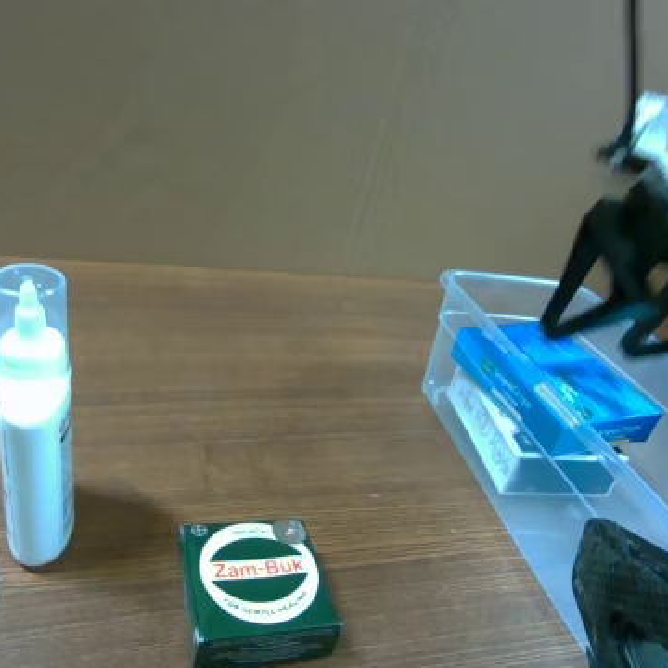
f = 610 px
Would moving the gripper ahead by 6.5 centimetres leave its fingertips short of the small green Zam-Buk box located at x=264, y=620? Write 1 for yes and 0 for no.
1
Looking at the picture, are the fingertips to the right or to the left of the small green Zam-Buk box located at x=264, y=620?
Right
